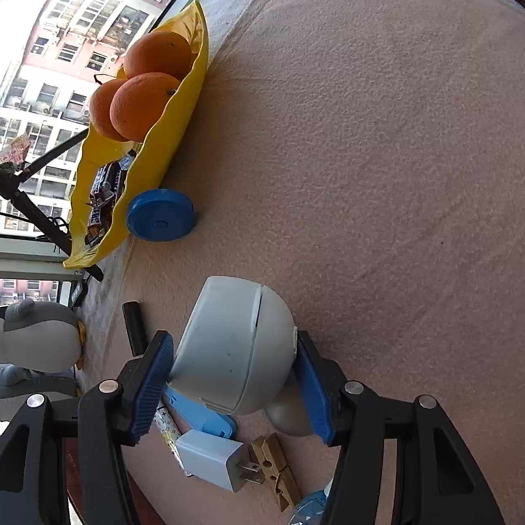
Does the blue disc fit in 3 centimeters of space side to side? Answer: nope
please estimate depth for the blue disc
Use cm. Answer: Maybe 17.4 centimeters.
Check which of the peach cloth and the white charger is farther from the camera. Answer: That's the white charger.
